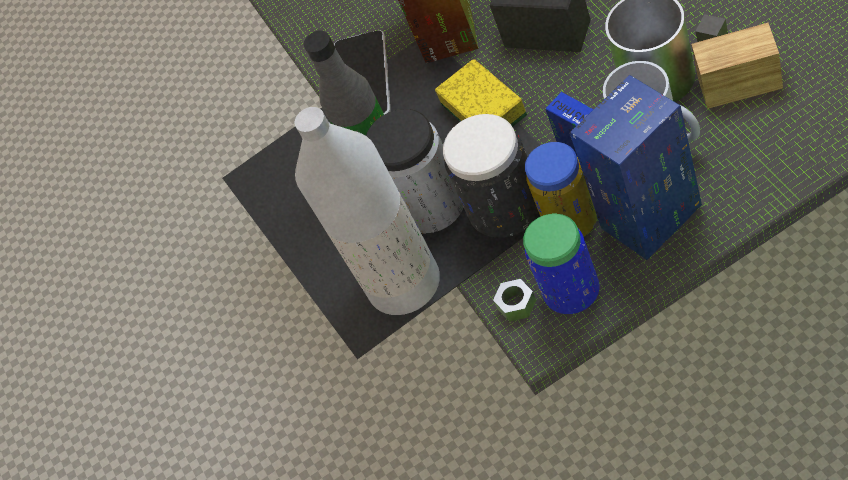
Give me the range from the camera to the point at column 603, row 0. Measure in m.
~1.73 m
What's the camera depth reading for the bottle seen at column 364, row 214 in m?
~1.40 m
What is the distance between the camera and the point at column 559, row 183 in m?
~1.46 m
